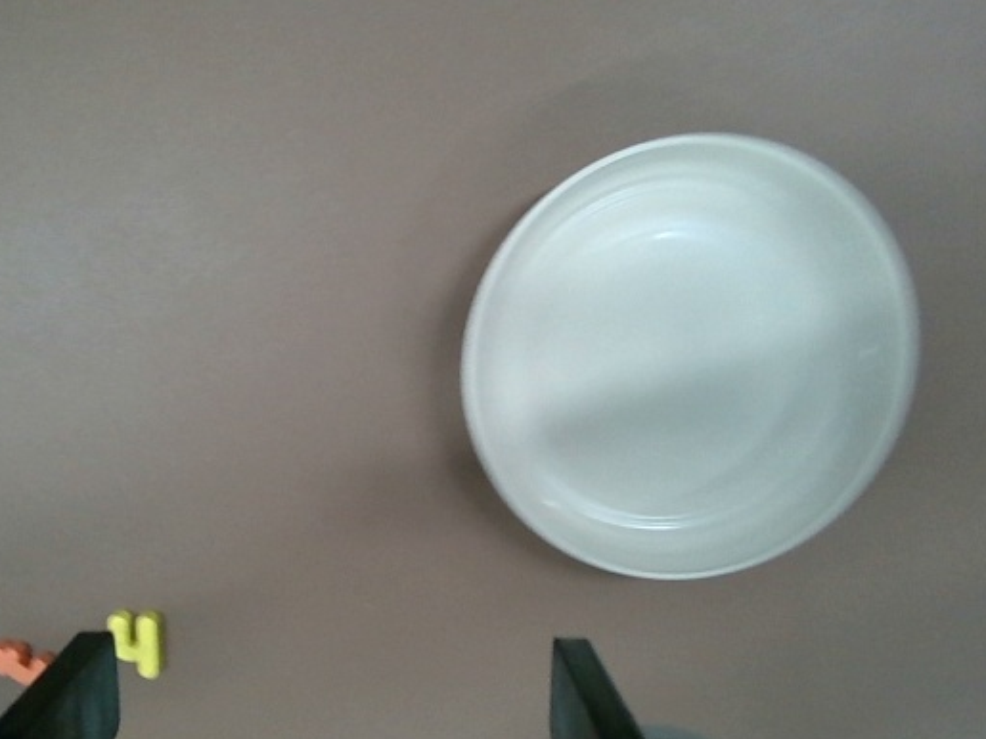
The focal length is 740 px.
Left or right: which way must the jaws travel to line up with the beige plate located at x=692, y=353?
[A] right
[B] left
[A]
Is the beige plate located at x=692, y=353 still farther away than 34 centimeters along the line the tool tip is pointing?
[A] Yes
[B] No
[B]
